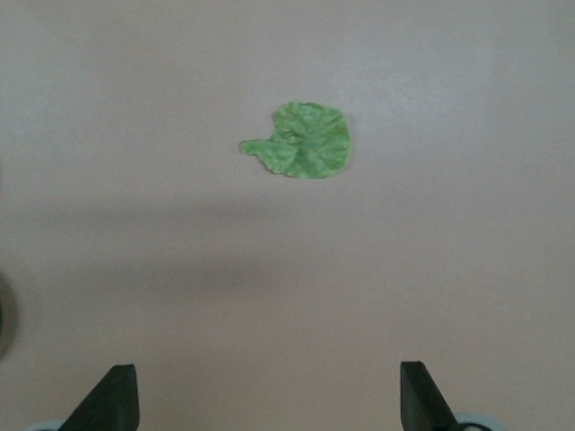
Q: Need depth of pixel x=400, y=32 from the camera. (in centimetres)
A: Roughly 57.7 centimetres.
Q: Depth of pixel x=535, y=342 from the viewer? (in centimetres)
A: Roughly 63.8 centimetres.
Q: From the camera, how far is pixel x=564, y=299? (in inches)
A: Roughly 24.7 inches.
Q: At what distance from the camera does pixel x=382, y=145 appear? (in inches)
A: Roughly 23.7 inches.
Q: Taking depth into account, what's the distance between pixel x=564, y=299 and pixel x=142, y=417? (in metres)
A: Roughly 0.643 metres.
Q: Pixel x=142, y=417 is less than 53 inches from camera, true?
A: Yes.
